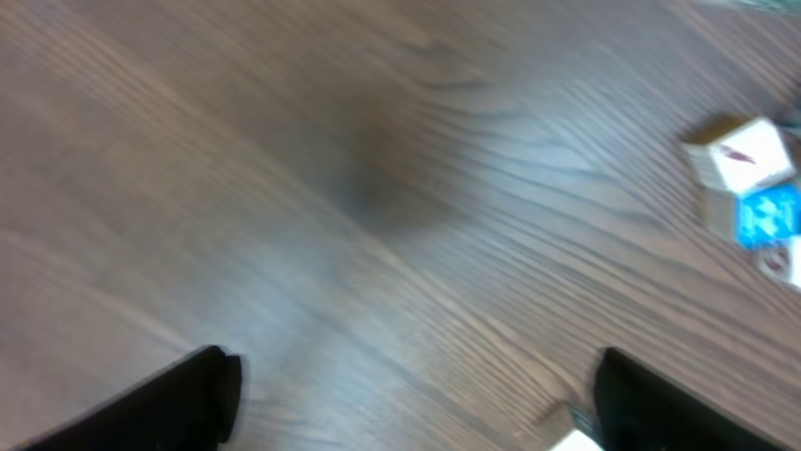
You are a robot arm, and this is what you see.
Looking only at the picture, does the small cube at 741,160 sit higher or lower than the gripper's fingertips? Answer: Higher.
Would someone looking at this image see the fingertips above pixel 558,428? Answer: Yes.
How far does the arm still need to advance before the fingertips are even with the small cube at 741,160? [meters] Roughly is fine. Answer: 0.14 meters.
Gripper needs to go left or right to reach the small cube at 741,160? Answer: Right.
